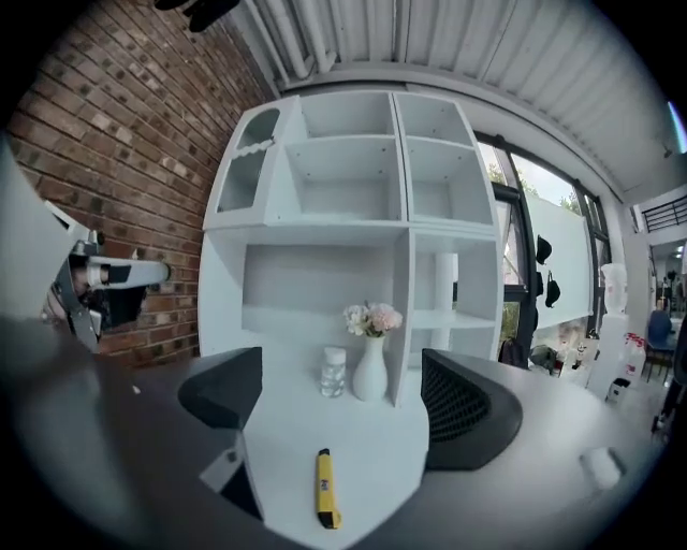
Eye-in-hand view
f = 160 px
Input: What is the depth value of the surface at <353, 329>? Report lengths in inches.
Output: 15.6
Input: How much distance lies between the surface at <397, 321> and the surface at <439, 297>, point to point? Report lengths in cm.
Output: 41.8
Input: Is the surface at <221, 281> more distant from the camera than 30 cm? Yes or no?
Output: yes
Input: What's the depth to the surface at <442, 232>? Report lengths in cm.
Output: 38.1
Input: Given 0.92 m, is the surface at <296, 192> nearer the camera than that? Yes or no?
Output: yes
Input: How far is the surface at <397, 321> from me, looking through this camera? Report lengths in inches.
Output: 15.0
